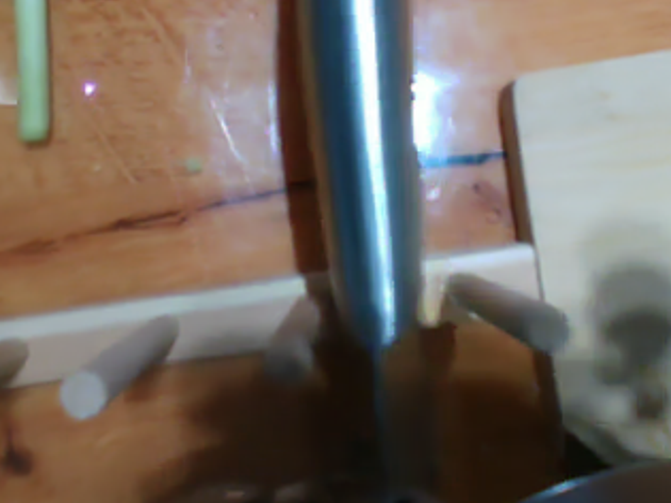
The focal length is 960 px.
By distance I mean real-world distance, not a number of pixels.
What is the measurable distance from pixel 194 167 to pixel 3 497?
11.4cm

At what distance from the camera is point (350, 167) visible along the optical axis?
0.185 m

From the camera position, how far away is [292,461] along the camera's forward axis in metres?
0.289

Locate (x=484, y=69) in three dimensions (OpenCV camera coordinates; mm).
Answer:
(44, -54, 285)

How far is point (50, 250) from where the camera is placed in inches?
11.16

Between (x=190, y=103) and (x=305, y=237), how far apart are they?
0.172ft

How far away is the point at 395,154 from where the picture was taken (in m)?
0.186

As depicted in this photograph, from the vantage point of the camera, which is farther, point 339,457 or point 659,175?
point 339,457

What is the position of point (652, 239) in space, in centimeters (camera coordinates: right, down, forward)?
(8.8, -0.3, 27.0)

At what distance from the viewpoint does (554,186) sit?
269 mm

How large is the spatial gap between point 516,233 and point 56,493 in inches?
6.20

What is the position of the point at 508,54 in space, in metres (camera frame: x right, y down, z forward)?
(0.051, -0.058, 0.285)

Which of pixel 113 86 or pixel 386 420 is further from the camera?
pixel 113 86

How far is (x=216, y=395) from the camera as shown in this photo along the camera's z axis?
287mm

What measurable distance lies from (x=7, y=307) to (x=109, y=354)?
4.21 inches

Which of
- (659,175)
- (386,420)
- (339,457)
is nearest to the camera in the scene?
(386,420)

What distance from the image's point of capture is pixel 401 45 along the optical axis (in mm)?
186

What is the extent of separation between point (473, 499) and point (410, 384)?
0.105m

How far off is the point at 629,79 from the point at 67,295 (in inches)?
6.79

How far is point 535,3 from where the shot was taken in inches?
11.19

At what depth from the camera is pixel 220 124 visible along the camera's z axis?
0.928 feet

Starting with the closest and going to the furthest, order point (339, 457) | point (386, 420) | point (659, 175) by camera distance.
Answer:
point (386, 420) → point (659, 175) → point (339, 457)
